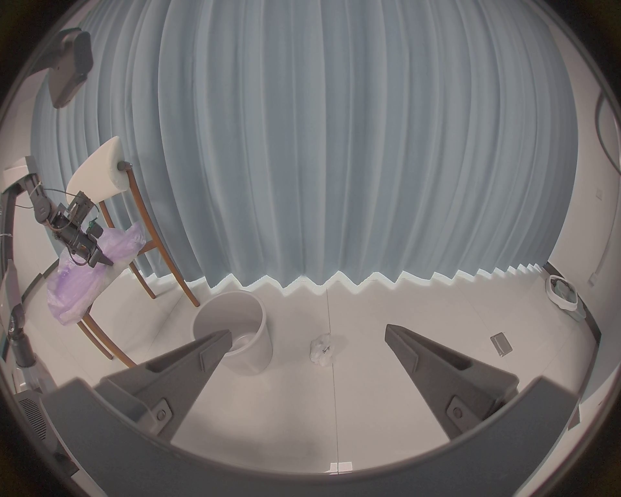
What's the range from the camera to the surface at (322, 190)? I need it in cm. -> 55.7cm.
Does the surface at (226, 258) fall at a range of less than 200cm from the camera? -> Yep
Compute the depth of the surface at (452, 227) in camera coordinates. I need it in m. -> Looks like 0.623m.
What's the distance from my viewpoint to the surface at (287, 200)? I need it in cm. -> Roughly 63.4cm from the viewpoint.
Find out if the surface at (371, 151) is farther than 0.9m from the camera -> Nope
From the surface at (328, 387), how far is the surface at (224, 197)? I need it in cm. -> Estimated: 75.7cm.
